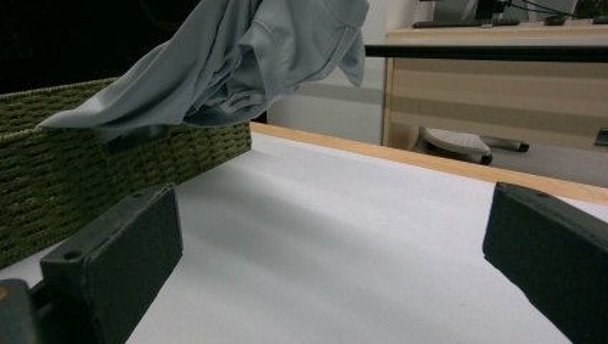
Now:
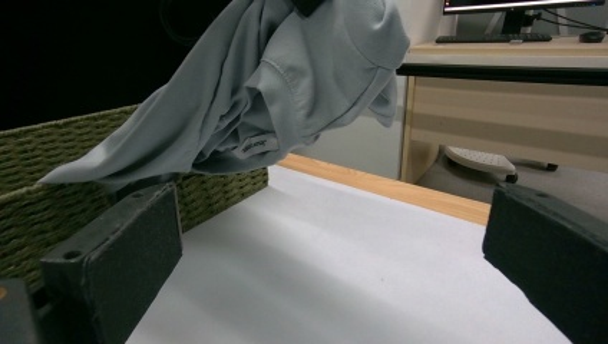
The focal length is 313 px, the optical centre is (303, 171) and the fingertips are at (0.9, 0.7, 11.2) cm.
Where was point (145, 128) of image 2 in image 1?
[146, 79]
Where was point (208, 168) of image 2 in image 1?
[197, 121]
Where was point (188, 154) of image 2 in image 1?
[182, 106]
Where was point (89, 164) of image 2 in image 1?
[87, 112]
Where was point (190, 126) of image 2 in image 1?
[187, 80]
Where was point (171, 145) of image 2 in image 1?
[167, 97]
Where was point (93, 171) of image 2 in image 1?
[91, 118]
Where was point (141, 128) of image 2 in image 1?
[142, 79]
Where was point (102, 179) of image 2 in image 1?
[98, 127]
